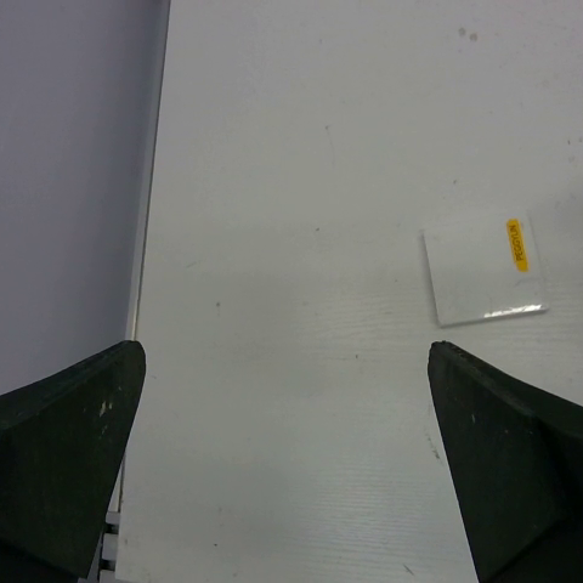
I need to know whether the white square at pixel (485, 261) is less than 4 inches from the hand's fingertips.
No
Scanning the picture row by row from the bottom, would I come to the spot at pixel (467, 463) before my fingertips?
Yes
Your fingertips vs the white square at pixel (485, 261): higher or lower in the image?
Lower
